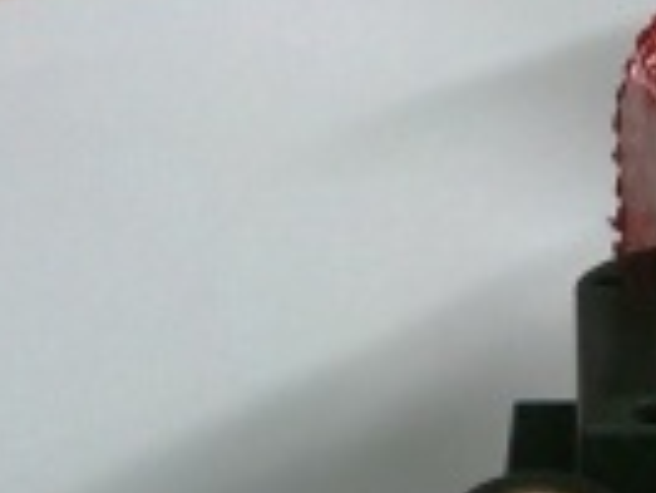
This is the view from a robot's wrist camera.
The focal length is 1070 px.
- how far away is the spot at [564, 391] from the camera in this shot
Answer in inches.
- 10.2 in
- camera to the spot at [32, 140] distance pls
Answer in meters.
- 0.303 m
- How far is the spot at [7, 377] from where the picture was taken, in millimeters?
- 250 mm
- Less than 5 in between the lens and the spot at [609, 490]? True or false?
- true
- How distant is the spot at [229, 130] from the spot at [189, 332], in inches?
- 2.9 in
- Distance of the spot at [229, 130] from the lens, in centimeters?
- 31.4 cm
